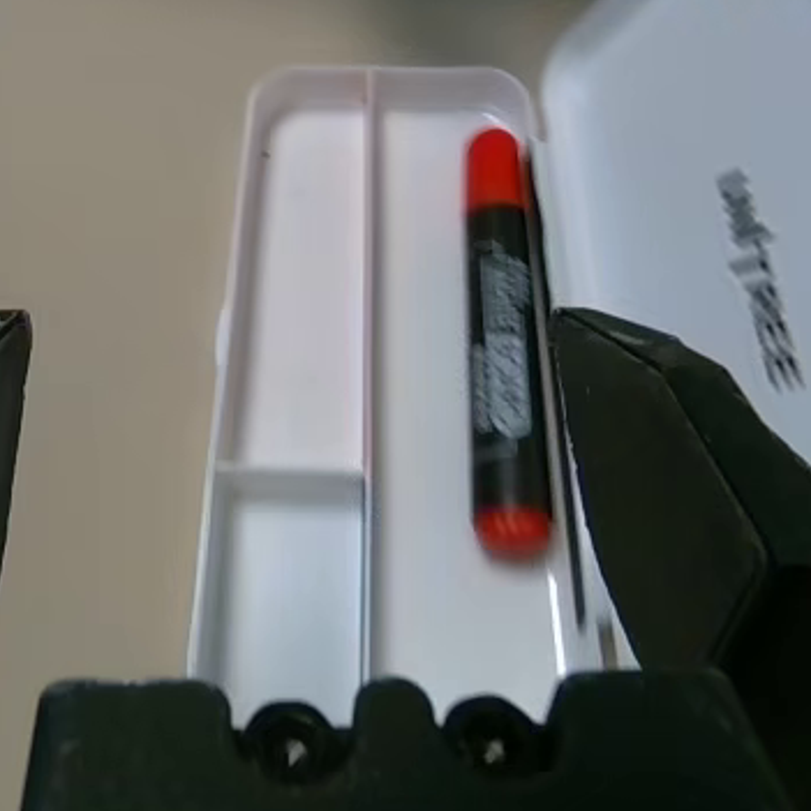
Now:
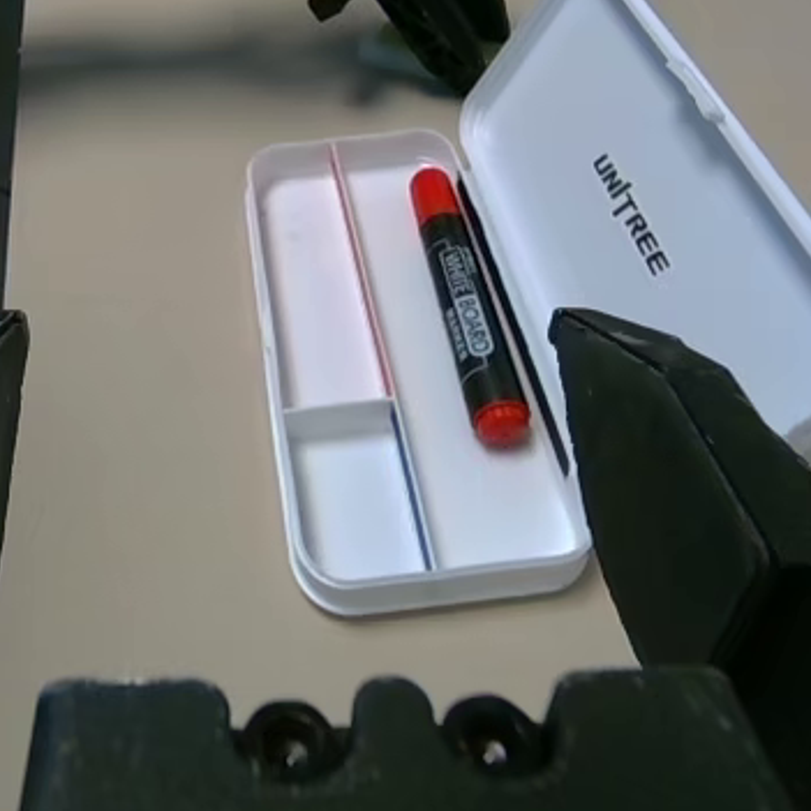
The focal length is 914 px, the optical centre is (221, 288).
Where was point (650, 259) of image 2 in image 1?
[771, 359]
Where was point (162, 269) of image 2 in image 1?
[120, 218]
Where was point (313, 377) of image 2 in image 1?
[271, 419]
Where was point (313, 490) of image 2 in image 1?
[239, 576]
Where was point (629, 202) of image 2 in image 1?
[759, 259]
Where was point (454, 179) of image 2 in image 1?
[523, 152]
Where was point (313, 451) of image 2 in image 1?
[252, 516]
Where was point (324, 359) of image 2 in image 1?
[293, 391]
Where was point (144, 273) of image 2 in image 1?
[95, 221]
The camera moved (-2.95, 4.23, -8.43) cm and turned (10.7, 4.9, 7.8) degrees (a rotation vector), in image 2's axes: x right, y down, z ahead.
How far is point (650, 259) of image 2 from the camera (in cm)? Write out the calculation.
In image 1: (771, 359)
Lens distortion: small
With the camera's turn undone = (771, 359) rotated by (-10.7, -4.9, -7.8) degrees = (697, 458)
Parallax in y = 458 - 259 = 199 px
Pixels from centre = 458 - 288 = 170 px
Depth = (focal length * move down - pixels from centre * move ahead) / parallax = (914 * 4.23 - 170 * (-8.43)) / 199 = (3866.22 - (-1433.1)) / 199 = 5299.32 / 199 = 26.6 cm
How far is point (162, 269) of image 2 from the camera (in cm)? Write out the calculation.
In image 1: (120, 218)
Lens distortion: small
With the camera's turn undone = (120, 218) rotated by (-10.7, -4.9, -7.8) degrees = (42, 409)
Parallax in y = 409 - 269 = 140 px
Pixels from centre = 409 - 288 = 121 px
Depth = (focal length * move down - pixels from centre * move ahead) / parallax = (914 * 4.23 - 121 * (-8.43)) / 140 = (3866.22 - (-1020.03)) / 140 = 4886.25 / 140 = 34.9 cm
